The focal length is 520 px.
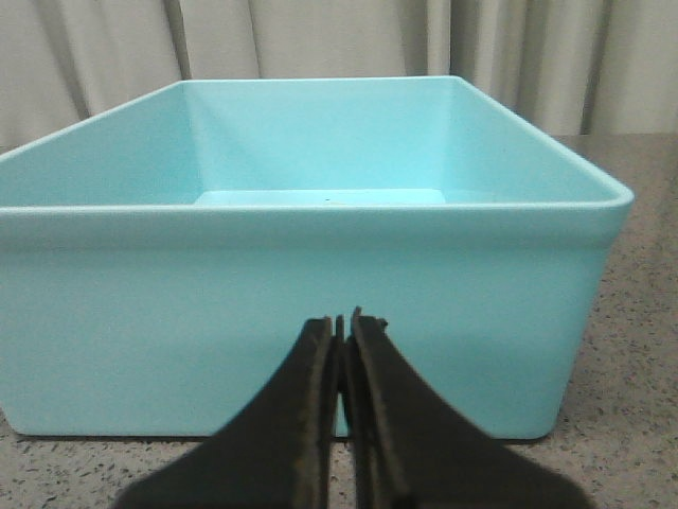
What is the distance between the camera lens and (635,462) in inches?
7.64

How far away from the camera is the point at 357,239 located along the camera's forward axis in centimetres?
16.2

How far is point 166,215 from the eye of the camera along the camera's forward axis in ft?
0.523

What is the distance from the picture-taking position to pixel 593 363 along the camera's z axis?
248 mm

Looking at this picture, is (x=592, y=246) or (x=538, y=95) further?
(x=538, y=95)

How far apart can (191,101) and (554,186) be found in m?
0.331

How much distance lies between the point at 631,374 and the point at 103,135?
30.0cm

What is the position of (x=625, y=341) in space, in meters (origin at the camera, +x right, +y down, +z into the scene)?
(0.143, 0.056, 0.263)

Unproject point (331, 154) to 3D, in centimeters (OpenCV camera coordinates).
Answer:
(-0.8, -6.9, 46.6)

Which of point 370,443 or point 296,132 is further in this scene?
point 296,132

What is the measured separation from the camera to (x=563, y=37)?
63.7 cm

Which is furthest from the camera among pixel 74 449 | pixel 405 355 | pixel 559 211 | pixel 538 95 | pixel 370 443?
pixel 538 95

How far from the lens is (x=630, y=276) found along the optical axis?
0.325m

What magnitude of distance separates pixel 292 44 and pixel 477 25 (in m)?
0.229

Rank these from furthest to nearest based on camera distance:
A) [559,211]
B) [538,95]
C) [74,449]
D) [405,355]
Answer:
[538,95] > [74,449] > [405,355] > [559,211]

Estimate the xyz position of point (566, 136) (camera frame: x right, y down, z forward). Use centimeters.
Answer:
(28.9, -12.1, 66.8)

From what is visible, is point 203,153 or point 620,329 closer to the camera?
point 620,329

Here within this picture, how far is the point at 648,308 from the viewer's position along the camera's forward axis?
11.46 inches

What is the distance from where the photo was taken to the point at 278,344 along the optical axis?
0.598ft

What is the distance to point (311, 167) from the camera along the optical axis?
1.544 feet

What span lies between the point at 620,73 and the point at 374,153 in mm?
403

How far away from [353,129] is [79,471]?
13.14 inches

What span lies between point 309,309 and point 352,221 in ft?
0.120
